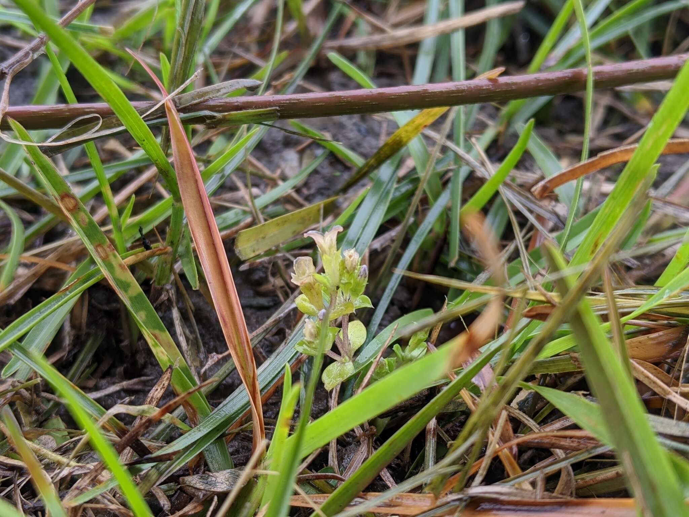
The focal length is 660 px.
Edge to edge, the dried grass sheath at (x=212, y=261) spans 0.6 centimetres.
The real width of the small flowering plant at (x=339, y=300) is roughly 1.6 centimetres.
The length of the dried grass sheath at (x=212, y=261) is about 9.1 centimetres.
